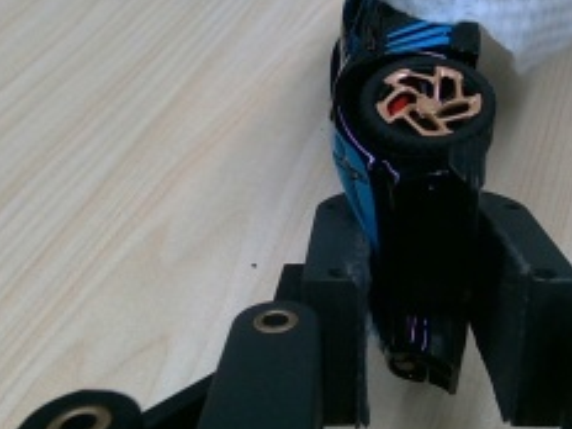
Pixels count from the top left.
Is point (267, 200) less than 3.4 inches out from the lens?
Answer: no
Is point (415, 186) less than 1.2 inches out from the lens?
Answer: no
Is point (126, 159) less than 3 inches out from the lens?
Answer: no
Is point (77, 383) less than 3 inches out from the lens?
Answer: no
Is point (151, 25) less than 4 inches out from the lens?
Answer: no
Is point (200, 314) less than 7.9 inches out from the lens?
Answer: yes
